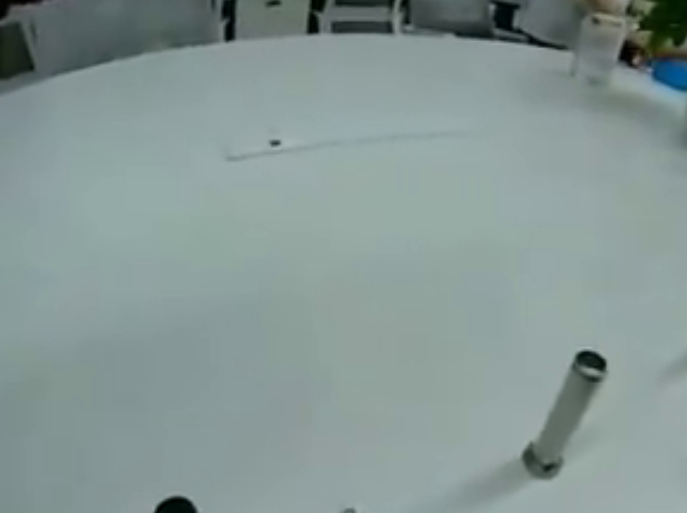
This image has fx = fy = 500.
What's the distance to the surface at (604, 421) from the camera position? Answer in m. About 0.19m from the camera.
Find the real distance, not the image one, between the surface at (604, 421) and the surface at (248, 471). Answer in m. It's about 0.15m.
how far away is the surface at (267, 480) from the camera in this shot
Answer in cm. I'd say 17cm.
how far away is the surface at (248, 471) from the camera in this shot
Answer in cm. Around 17cm.
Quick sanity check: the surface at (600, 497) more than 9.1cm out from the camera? Yes
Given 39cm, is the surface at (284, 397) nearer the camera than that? Yes
